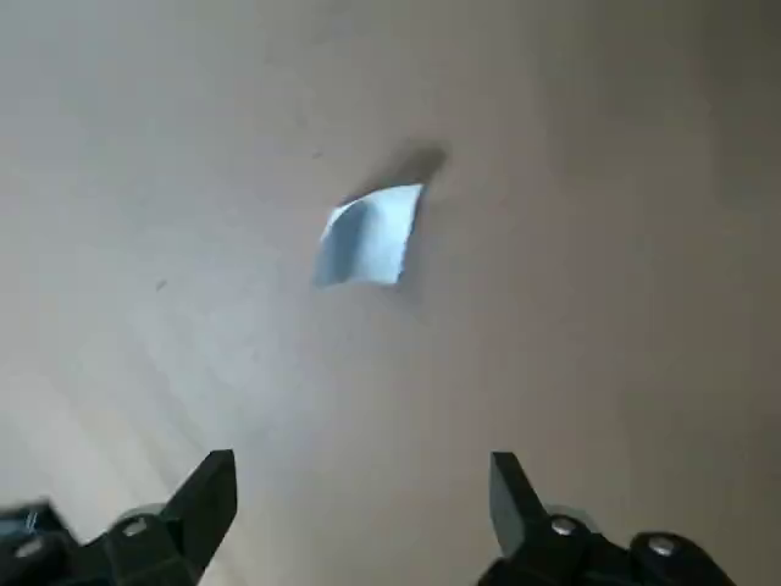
Query: For the gripper to line up with the paper at pixel (364, 238), what vertical move in the gripper's frame is needed?
A) 7.3 cm down B) 7.3 cm up
Result: B
Query: How far does the hand have to reach forward to get level with the paper at pixel (364, 238)?
A) 20.5 cm B) 13.7 cm C) 6.1 cm D) 9.1 cm
Result: B
